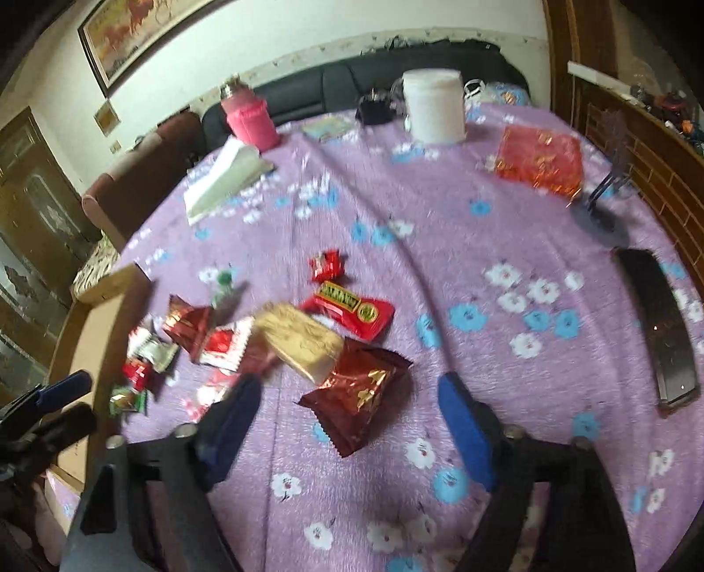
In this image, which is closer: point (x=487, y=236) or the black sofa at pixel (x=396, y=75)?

Point (x=487, y=236).

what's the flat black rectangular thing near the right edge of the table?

It looks like a black smartphone.

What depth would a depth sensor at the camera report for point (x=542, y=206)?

21.1 cm.

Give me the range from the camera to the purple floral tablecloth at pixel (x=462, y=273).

19.6 cm.

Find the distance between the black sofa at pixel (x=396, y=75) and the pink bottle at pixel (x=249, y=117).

104.2 cm.

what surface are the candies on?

A table with a purple floral cloth

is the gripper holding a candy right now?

No, it's not holding one.

